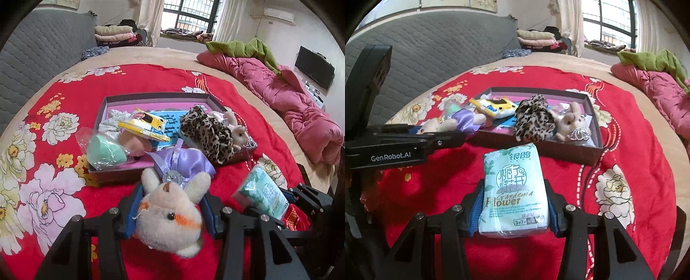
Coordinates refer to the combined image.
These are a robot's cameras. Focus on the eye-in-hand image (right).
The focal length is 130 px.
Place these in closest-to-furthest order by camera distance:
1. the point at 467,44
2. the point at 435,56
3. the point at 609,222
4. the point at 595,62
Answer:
the point at 609,222 → the point at 435,56 → the point at 467,44 → the point at 595,62

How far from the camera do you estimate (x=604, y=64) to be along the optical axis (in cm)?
98.8

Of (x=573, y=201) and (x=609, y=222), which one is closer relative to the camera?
(x=609, y=222)

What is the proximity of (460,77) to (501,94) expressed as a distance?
1.129 ft

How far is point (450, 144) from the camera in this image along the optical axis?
131 millimetres

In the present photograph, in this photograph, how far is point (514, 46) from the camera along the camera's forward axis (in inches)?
50.61

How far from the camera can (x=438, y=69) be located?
1.914 ft

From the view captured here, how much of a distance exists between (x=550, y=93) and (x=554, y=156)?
23.1 cm

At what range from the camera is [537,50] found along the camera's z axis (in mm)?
1411

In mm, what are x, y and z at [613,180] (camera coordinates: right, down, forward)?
(139, 46, 148)

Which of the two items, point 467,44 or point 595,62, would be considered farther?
point 595,62

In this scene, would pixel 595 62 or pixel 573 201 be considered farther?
pixel 595 62

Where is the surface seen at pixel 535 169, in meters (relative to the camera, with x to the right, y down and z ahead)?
(0.016, 0.018, 0.103)

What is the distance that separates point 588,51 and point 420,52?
8.817 feet

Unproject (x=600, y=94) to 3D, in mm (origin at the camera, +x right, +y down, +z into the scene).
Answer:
(294, -183, 366)

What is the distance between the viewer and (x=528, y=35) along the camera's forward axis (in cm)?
129.7

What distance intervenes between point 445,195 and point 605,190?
0.723ft

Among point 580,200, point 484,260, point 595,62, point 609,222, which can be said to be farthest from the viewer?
point 595,62

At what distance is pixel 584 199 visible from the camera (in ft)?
0.477

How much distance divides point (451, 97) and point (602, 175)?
1.571ft

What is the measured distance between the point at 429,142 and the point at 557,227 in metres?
0.116

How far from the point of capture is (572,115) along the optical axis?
0.547 feet

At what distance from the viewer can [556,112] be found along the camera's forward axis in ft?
0.694
